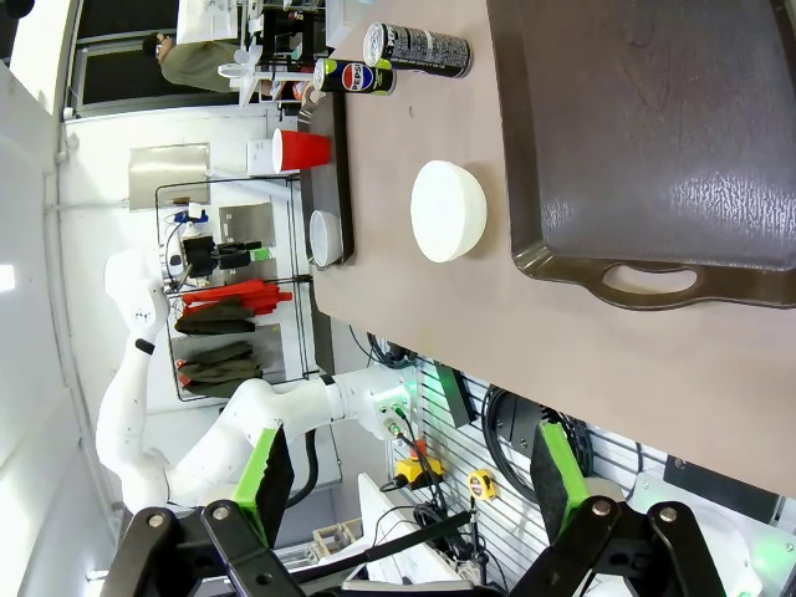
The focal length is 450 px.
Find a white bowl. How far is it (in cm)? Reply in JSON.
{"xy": [449, 199], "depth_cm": 46.2}
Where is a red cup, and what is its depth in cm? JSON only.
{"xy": [296, 149], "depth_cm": 86.5}
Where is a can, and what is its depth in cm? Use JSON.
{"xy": [411, 49], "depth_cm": 42.3}
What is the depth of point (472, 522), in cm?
85.9
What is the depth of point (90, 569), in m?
2.896
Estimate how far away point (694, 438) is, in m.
0.283
